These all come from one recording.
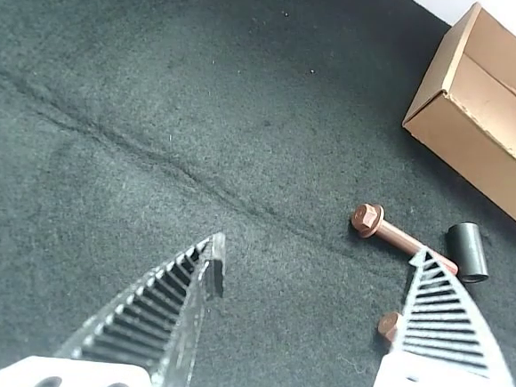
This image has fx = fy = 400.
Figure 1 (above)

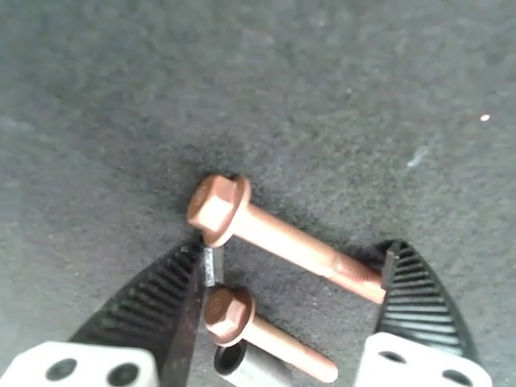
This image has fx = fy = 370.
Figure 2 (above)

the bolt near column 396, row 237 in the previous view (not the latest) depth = 28 centimetres
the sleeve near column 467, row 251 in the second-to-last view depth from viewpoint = 29 centimetres
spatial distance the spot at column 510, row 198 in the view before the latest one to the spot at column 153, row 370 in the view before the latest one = 34 centimetres
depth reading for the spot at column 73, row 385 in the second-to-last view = 7 centimetres
